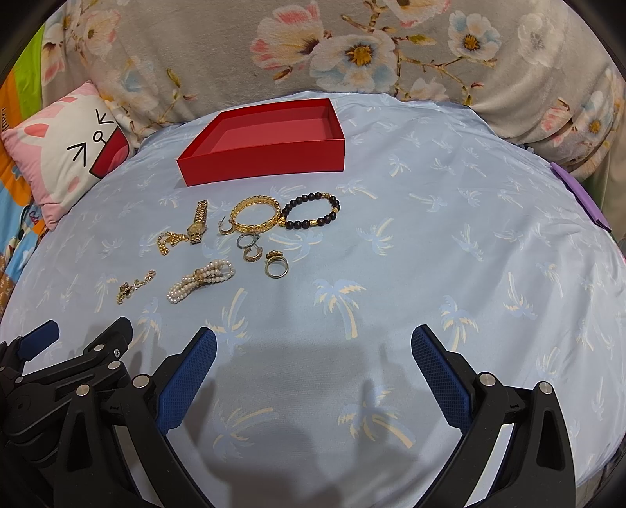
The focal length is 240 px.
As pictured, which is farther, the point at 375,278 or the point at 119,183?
the point at 119,183

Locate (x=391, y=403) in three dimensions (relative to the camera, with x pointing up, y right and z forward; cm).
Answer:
(-9.2, 5.0, 13.3)

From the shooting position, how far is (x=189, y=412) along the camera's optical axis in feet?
0.423

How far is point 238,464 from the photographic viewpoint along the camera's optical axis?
10.8 centimetres

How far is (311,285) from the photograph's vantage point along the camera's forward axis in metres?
0.200

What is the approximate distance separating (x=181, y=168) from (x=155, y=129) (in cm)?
44.9

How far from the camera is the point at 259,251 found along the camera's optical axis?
0.732ft

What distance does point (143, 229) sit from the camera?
0.263 m

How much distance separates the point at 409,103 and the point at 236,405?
731mm

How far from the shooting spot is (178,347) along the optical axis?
0.162 metres

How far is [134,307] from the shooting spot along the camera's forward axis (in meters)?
0.186

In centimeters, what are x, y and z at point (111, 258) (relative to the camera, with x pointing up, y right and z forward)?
(0.6, -26.2, 23.1)

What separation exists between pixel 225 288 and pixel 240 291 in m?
0.015

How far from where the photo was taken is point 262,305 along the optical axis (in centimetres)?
18.8

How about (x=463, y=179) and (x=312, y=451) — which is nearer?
(x=312, y=451)

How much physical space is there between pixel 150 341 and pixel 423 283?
9.54 inches

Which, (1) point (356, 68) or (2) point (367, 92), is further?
(2) point (367, 92)

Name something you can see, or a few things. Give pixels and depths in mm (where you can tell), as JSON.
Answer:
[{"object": "gold watch", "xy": [197, 227], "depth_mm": 246}, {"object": "black bead bracelet", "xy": [312, 210]}, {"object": "empty red box", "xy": [270, 144], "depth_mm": 282}, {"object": "gold bangle", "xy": [255, 214]}, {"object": "grey floral blanket", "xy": [352, 50]}, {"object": "pearl bracelet", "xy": [200, 281]}]
